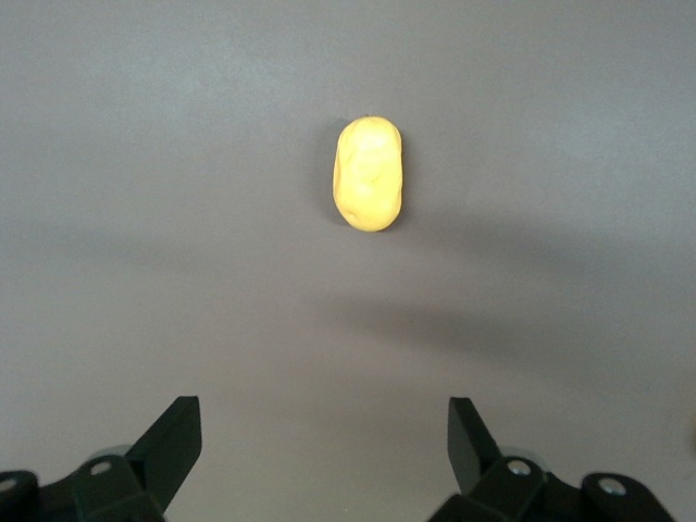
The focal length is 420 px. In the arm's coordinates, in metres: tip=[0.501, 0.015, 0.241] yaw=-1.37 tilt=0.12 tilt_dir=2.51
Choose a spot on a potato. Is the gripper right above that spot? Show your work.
Potato: at (368, 176)
Spot straight below the gripper: (362, 290)
Offset right in the picture ≈ 0.011 m
Offset up in the picture ≈ 0.101 m
Picture right, in the arm's axes = (cos(yaw), sin(yaw)) = (cos(-1.37), sin(-1.37)) = (0.199, -0.980)
Picture up, in the arm's axes = (-sin(yaw), cos(yaw)) = (0.980, 0.199)
Move = offset right × picture right + offset up × picture up = 0.011 × (0.199, -0.980) + 0.101 × (0.980, 0.199) = (0.101, 0.009) m
Target = tip + move = (0.501, 0.015) + (0.101, 0.009) = (0.602, 0.024) m
Length of the move = √(0.101² + 0.009²) = 0.101 m
Lined up (within 0.02 m)? 0.101 ≥ 0.02, so no
